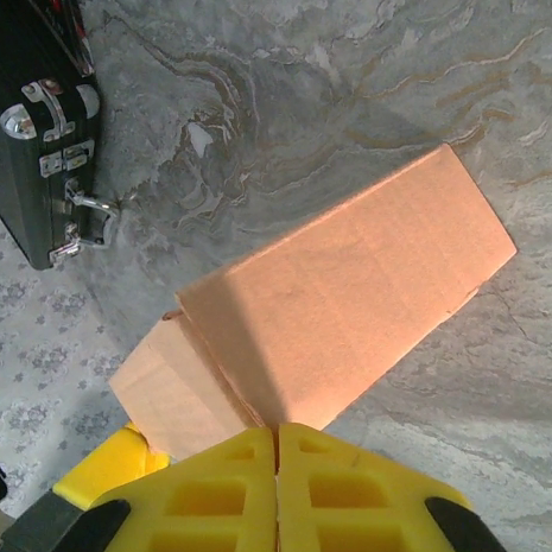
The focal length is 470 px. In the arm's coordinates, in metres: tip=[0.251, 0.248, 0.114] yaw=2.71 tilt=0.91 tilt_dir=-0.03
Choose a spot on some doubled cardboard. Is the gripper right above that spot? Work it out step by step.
Doubled cardboard: at (284, 335)
Where the gripper would land: (361, 379)
Error right in the picture ≈ -0.014 m
Error up in the picture ≈ 0.011 m
Picture right, in the arm's axes = (cos(yaw), sin(yaw)) = (cos(2.71), sin(2.71)) = (-0.908, 0.418)
Picture up, in the arm's axes = (-sin(yaw), cos(yaw)) = (-0.418, -0.908)
Move = error right × picture right + error up × picture up = -0.014 × (-0.908, 0.418) + 0.011 × (-0.418, -0.908) = (0.008, -0.016) m
Target = tip + move = (0.251, 0.248) + (0.008, -0.016) = (0.259, 0.232) m
Length of the move = √(0.008² + (-0.016)²) = 0.018 m
Lined up (within 0.02 m)? 0.018 < 0.02, so yes
